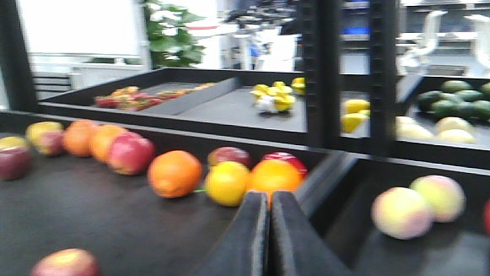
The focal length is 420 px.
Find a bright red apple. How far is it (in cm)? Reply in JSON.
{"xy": [131, 152], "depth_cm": 92.4}
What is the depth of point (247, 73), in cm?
181.0
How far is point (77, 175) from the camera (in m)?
0.97
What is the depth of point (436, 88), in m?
1.47
